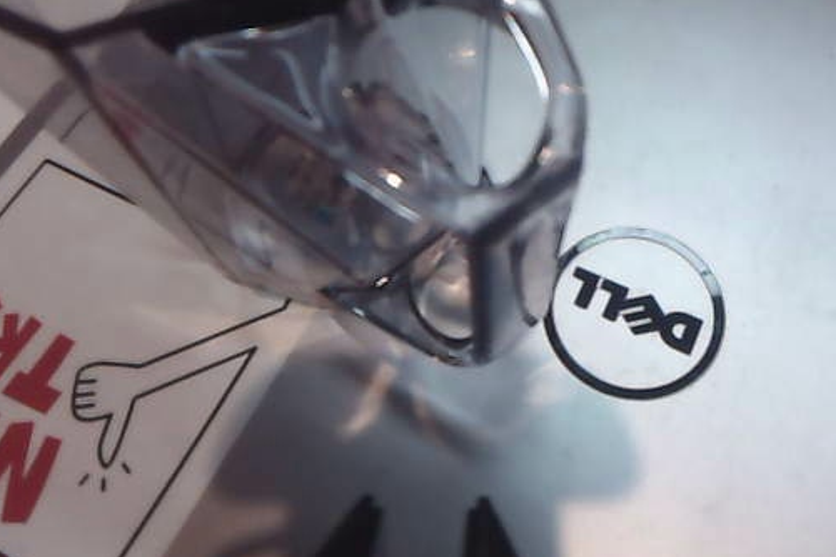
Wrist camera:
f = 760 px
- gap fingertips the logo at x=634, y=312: 86 mm.
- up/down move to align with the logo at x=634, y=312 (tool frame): 23 mm down.
